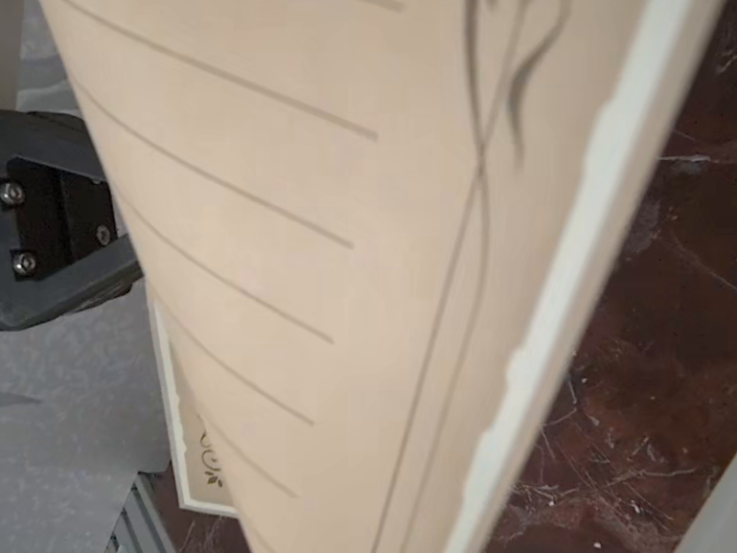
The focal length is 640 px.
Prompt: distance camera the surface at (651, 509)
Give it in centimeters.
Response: 29 centimeters

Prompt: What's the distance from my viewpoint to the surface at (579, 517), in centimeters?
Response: 31 centimeters

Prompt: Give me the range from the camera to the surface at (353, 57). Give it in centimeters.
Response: 6 centimeters

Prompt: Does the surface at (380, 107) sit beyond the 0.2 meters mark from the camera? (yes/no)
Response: no

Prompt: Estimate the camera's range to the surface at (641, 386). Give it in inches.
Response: 12 inches

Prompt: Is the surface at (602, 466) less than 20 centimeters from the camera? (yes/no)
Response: no

